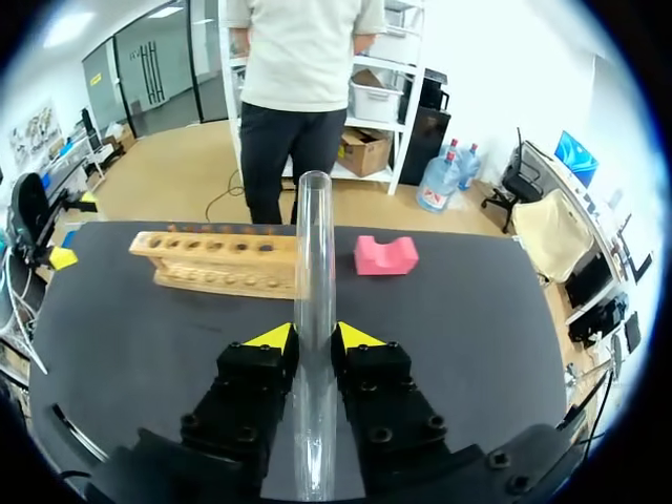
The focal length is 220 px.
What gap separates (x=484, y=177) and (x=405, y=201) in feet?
4.089

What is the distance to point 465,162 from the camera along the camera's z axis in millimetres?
1549

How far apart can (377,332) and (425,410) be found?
217 mm

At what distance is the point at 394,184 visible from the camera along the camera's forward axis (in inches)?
62.31

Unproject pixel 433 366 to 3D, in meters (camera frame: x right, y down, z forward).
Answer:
(0.141, 0.155, 0.225)

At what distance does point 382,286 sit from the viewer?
30.1 cm

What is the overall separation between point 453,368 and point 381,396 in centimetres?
24.8

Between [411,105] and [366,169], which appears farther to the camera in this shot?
[366,169]

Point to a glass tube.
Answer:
(315,261)

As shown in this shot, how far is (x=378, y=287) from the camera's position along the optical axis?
0.984 feet

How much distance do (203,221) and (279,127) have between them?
3.542 feet

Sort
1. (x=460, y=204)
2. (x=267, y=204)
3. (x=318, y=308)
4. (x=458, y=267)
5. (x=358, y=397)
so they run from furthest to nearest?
(x=460, y=204) > (x=267, y=204) > (x=458, y=267) > (x=318, y=308) > (x=358, y=397)

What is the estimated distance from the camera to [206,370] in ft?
0.688

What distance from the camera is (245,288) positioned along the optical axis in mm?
271

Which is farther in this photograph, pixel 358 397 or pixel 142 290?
pixel 142 290

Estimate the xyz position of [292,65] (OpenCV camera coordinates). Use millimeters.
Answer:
(-83, -501, 467)

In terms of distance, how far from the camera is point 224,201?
1546 millimetres

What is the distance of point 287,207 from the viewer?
1437mm
